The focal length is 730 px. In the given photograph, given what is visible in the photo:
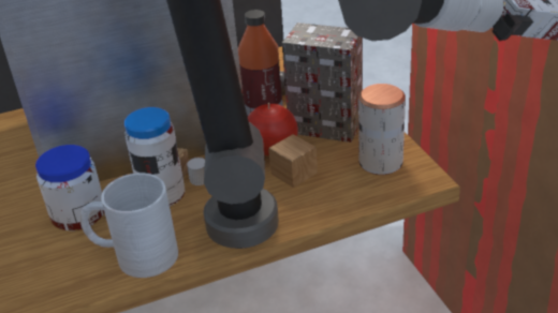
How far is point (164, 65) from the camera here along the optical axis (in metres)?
1.04

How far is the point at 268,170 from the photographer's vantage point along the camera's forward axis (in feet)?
3.60

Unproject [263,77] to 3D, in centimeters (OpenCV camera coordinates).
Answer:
(-2.4, -12.1, 112.5)

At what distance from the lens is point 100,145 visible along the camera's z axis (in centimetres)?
107.2

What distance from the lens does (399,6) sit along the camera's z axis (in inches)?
26.59

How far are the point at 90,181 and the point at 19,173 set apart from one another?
0.21 meters

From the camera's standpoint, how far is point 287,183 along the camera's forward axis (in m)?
1.07

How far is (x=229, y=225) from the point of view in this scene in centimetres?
94.9

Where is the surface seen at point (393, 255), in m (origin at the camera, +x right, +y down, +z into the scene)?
(0.298, 0.259, 1.893)

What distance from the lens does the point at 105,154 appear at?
1.08 m

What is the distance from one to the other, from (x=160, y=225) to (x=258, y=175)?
13.5cm

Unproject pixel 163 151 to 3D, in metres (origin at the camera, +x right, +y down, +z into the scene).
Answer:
(-0.155, -0.006, 0.985)

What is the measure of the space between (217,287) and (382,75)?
115.4 cm

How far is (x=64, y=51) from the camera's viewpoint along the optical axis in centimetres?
97.7

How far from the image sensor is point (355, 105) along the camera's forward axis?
3.709ft
